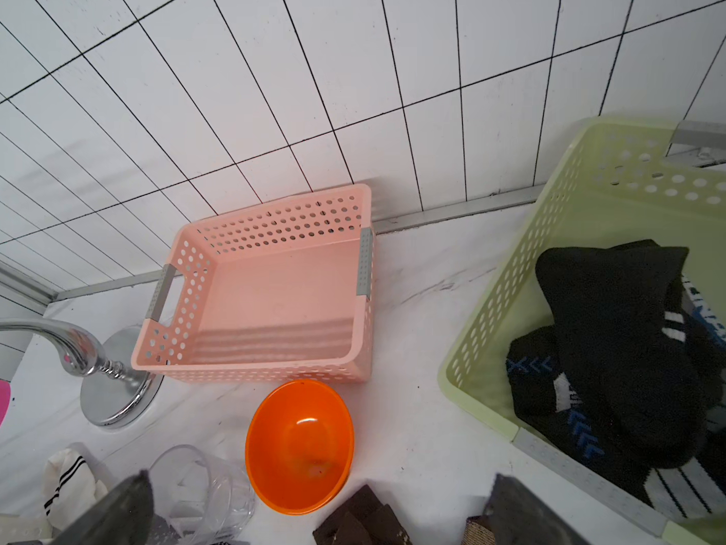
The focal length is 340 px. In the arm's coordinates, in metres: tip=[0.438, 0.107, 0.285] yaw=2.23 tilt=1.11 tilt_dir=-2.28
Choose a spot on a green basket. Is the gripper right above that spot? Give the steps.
Green basket: pixel (481, 364)
Going straight down, the gripper lands at: (437, 536)
Gap right in the image ≈ 0.067 m
Gap up in the image ≈ 0.133 m
Image right, in the arm's axes = (cos(yaw), sin(yaw)) = (cos(2.23), sin(2.23)) = (-0.612, 0.790)
Image up, in the arm's axes = (-sin(yaw), cos(yaw)) = (-0.790, -0.612)
Move = gap right × image right + gap up × image up = 0.067 × (-0.612, 0.790) + 0.133 × (-0.790, -0.612) = (-0.146, -0.028) m
Target = tip + move = (0.438, 0.107) + (-0.146, -0.028) = (0.292, 0.079) m
Length of the move = √((-0.146)² + (-0.028)²) = 0.149 m
Lined up (within 0.02 m)? 0.149 ≥ 0.02, so no
